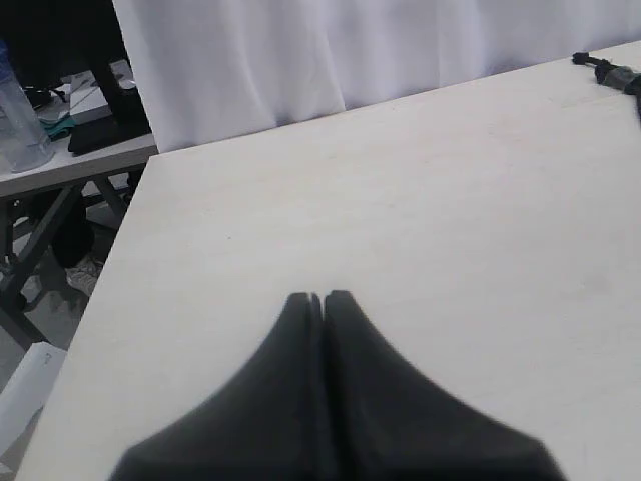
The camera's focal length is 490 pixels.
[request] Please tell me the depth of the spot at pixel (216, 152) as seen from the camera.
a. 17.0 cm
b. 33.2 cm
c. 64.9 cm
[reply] c
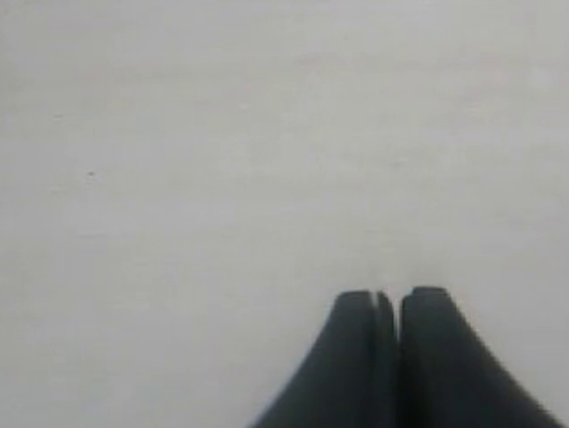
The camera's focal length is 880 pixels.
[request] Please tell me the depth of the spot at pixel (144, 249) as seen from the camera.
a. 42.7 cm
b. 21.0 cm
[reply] a
